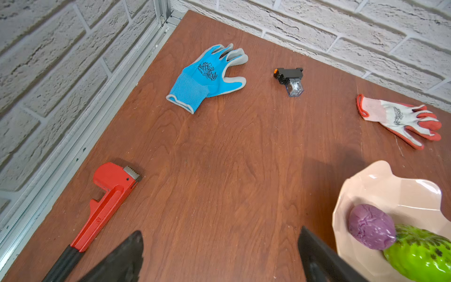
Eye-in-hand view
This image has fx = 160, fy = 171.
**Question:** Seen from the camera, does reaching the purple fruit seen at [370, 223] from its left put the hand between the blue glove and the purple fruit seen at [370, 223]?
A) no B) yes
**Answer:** B

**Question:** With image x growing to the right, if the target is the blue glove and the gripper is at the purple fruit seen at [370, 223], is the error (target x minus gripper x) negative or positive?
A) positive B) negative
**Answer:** B

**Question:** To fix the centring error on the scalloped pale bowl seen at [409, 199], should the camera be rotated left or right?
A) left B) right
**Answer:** B

